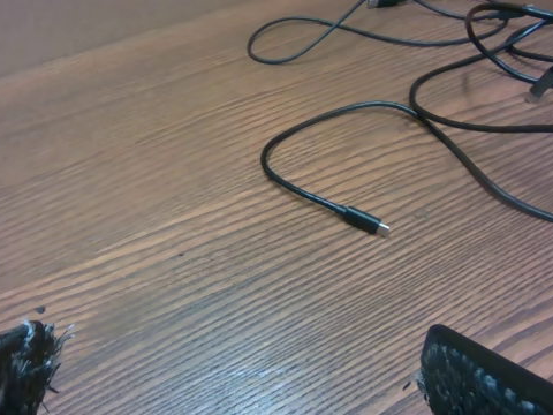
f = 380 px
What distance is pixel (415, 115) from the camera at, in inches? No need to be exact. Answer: ~13 in
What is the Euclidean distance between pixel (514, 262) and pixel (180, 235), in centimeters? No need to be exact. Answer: ~21 cm
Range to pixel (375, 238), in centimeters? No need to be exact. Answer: ~25 cm
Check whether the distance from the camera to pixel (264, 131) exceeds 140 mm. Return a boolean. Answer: true
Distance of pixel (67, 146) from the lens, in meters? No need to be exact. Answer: ~0.34 m
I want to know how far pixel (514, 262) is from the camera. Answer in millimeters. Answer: ~233 mm
